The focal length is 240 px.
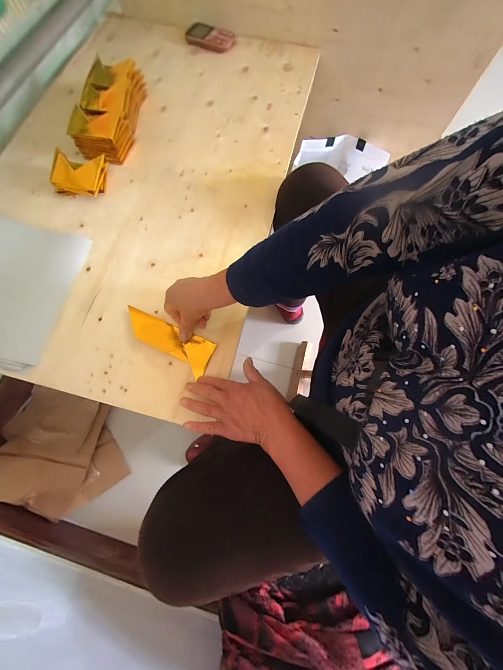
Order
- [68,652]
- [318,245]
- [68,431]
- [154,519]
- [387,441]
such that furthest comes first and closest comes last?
[68,431]
[68,652]
[154,519]
[318,245]
[387,441]

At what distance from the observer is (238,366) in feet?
2.674

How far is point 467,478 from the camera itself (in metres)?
0.147

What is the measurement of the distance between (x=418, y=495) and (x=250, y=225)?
48.0 cm

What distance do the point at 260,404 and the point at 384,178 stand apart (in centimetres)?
27.8

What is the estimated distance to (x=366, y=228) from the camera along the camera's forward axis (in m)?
0.219

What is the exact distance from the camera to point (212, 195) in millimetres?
507

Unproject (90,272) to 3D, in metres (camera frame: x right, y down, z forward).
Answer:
(-0.304, -0.118, 0.463)

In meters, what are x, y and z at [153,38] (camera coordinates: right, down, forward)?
(-0.277, -0.840, 0.691)

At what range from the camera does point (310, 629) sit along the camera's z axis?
0.399m

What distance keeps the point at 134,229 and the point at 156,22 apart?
0.797 m

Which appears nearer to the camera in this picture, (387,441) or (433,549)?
(433,549)

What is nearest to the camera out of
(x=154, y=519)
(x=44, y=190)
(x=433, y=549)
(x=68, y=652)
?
(x=433, y=549)

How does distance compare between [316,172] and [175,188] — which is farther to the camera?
[175,188]

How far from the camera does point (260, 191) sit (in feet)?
1.681

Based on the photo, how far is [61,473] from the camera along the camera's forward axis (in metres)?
0.718

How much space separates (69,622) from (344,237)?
78.6 centimetres

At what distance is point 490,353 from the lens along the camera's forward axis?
15.5 centimetres

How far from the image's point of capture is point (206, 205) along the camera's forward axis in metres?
0.501

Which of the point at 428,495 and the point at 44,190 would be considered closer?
the point at 428,495

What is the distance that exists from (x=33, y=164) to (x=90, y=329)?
454 millimetres

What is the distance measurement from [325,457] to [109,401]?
13.26 inches

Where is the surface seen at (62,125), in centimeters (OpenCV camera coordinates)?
(-45.2, -50.3, 58.5)
